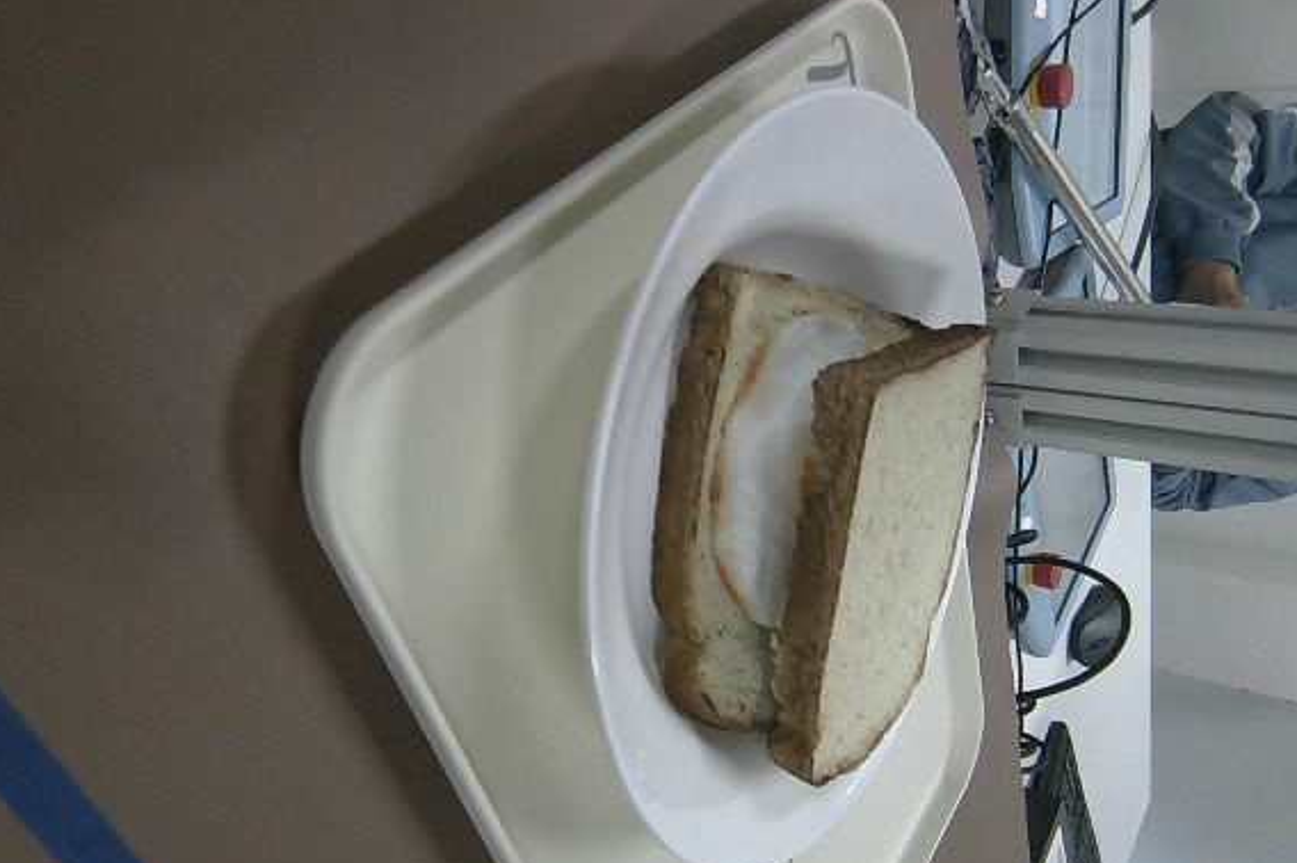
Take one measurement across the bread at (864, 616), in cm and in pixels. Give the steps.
True size ~ 14.0 cm
Edges: (841, 771), (907, 343)
Apparent size = sqrt((907 - 841)**2 + (771 - 343)**2) = 433 px
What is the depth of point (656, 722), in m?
0.319
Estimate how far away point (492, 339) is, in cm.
24.5
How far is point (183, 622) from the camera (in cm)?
19.6
